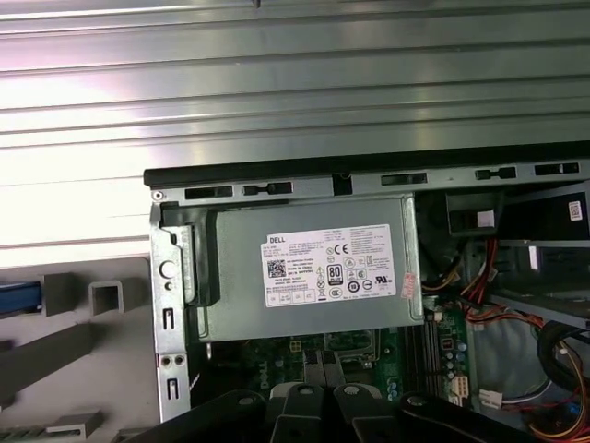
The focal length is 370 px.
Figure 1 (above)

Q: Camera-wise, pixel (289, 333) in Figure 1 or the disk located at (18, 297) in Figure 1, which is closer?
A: pixel (289, 333) in Figure 1
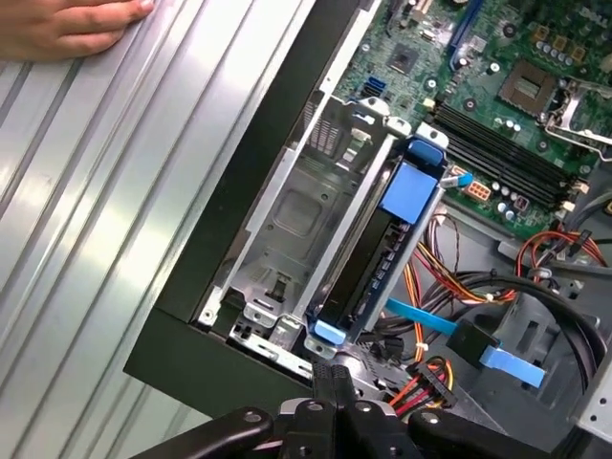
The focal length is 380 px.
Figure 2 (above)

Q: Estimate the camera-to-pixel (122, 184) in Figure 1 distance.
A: 14.7 in
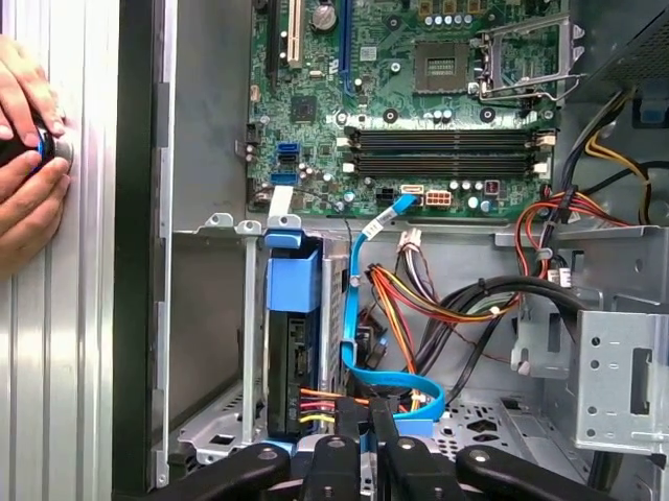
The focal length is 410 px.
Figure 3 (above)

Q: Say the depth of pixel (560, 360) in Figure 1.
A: 12.9 in
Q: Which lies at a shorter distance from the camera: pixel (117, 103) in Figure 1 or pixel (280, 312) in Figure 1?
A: pixel (280, 312) in Figure 1
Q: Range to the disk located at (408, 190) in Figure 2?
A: 7.7 in
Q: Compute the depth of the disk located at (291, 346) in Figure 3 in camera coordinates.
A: 8.3 in
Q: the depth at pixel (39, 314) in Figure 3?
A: 16.3 in
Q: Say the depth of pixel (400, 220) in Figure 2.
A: 7.9 in
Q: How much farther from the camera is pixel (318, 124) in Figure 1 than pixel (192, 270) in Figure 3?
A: 4.1 in
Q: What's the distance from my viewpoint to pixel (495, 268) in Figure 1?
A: 14.3 in
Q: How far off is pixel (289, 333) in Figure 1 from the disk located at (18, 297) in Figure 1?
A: 9.5 in
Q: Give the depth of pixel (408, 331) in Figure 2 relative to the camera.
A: 11.2 in
